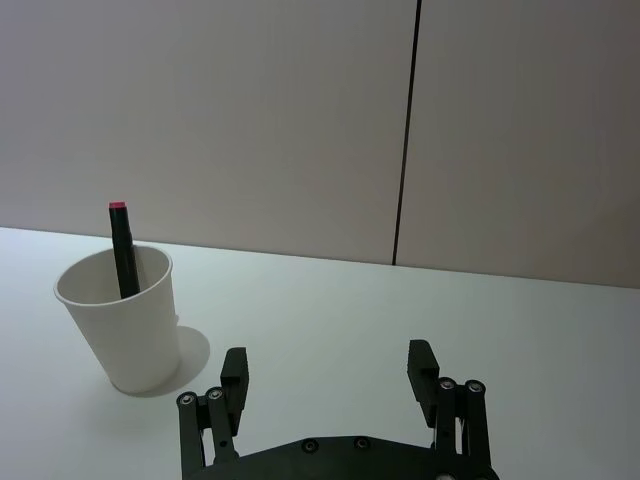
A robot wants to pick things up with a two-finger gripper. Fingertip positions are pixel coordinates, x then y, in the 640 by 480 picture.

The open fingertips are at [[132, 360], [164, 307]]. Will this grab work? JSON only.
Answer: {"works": false, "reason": "finger_hits_object"}

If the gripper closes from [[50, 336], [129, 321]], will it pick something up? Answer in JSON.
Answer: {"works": false, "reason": "finger_hits_object"}

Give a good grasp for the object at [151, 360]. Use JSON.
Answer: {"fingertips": [[105, 227], [158, 237]]}

